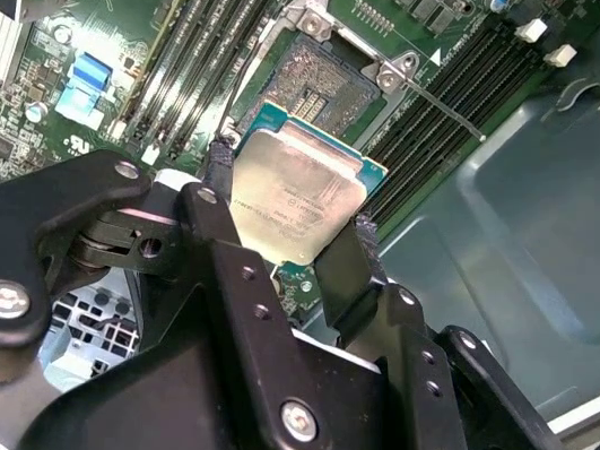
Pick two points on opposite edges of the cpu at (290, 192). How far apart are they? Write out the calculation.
True span ≈ 4.3 cm
Edge pixels: (234, 159), (345, 224)
Span in the image = √((345 - 234)² + (224 - 159)²) = 129 px
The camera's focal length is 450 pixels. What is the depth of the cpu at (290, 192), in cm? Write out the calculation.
Depth = focal length · true span / span in the image = 450 · 4.3 / 129 = 15.0 cm
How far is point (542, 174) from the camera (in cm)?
20.2
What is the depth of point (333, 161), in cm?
14.1
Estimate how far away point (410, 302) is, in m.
0.119
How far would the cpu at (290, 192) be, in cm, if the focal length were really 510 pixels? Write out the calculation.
Depth = focal length · true span / span in the image = 510 · 4.3 / 129 = 17.0 cm
